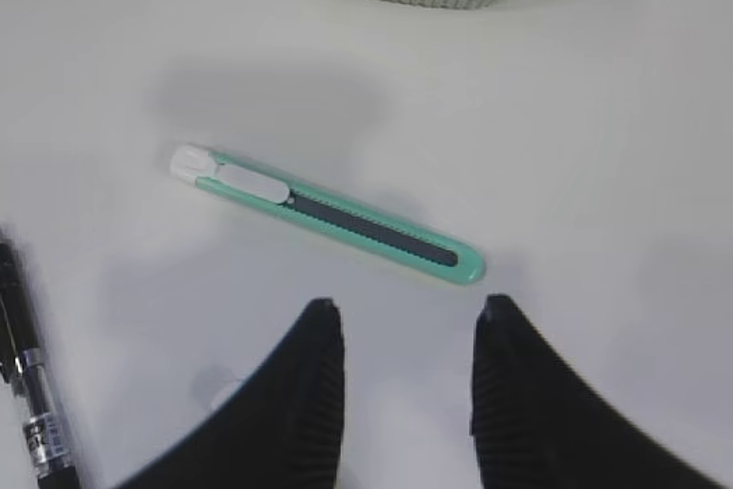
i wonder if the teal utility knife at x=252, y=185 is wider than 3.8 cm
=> No.
